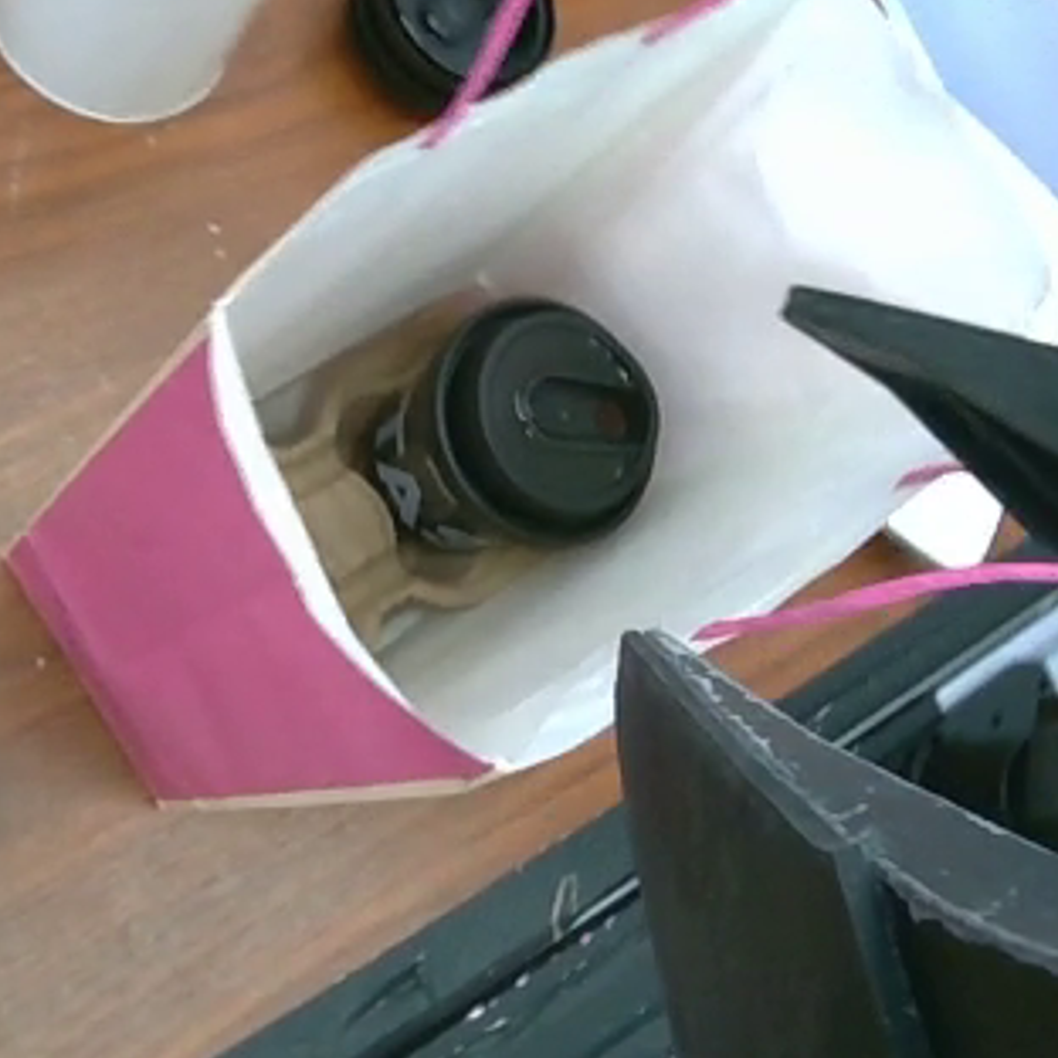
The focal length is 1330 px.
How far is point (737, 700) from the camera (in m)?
0.121
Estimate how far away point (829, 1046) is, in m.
0.085
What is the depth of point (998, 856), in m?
0.087
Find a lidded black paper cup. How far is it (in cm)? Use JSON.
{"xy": [523, 422], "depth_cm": 44.4}
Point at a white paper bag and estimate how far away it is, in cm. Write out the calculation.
Position in the image: (754, 259)
Edges: (62, 646), (1034, 179)
Size in pixels = √((1034 − 62)² + (646 − 179)²) = 1078 px
Actual size ≈ 33.8 cm
Depth = focal length × actual size / size in pixels = 1330 × 33.8 / 1078 = 41.7 cm
